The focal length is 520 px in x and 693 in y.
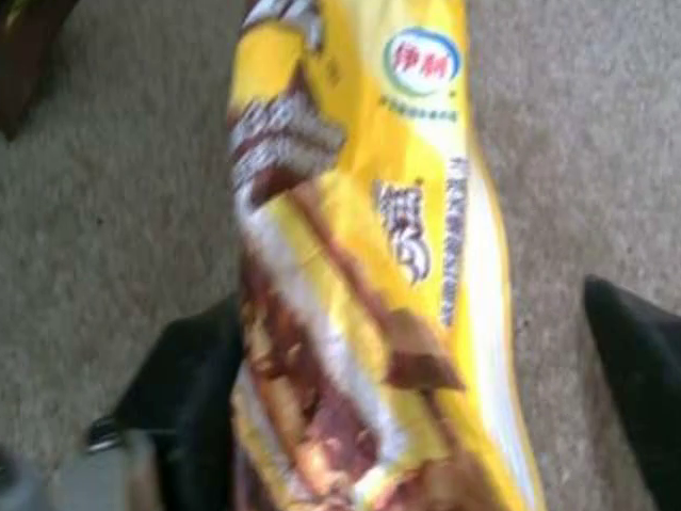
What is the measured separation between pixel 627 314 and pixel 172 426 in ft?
0.284

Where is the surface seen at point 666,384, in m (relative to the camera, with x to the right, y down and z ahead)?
(0.057, 0.017, 0.085)

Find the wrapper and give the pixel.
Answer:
(371,310)

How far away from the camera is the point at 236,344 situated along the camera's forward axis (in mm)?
100

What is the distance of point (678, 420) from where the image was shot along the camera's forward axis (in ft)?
0.269

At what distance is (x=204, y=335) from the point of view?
0.327 ft

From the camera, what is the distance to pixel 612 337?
104mm

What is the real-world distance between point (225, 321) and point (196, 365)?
11mm

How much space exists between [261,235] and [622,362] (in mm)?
75

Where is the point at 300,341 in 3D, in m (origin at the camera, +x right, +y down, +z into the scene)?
(-0.007, 0.012, 0.097)

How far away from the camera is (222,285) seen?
0.440 feet

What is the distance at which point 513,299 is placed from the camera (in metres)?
0.133

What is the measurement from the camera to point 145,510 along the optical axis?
7.5 cm

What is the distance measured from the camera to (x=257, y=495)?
9.4 centimetres
